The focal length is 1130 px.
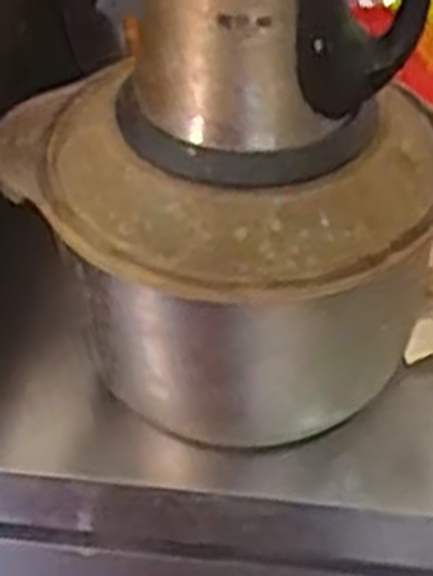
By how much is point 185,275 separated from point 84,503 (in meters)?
0.18

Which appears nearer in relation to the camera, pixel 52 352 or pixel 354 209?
pixel 354 209

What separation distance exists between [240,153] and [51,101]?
12.8 centimetres

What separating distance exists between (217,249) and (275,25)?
0.10 m

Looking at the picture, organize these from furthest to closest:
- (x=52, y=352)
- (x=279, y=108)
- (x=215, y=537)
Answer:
(x=52, y=352)
(x=215, y=537)
(x=279, y=108)

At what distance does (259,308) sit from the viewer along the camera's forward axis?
52.6cm

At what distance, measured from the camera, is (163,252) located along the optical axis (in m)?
0.53

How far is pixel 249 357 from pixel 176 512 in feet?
0.39

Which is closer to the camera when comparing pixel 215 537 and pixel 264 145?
pixel 264 145

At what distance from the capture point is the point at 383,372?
0.59 m

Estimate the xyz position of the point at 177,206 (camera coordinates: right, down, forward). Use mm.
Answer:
(-18, -37, 529)

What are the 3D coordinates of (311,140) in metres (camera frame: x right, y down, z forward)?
(0.046, -0.070, 0.544)

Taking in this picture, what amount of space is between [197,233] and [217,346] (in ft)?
0.20

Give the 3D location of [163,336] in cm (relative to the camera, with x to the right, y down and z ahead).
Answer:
(-2.6, 2.4, 56.5)

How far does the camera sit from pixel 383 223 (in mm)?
536

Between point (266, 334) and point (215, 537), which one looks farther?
point (215, 537)

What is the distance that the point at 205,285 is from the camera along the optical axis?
52.2 centimetres

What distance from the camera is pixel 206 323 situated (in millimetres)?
543

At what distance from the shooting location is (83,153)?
22.56 inches

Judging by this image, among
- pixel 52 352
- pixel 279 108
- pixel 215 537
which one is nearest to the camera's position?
pixel 279 108

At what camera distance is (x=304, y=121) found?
53.9cm

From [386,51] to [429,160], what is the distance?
5.8 centimetres

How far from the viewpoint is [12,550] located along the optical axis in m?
0.68
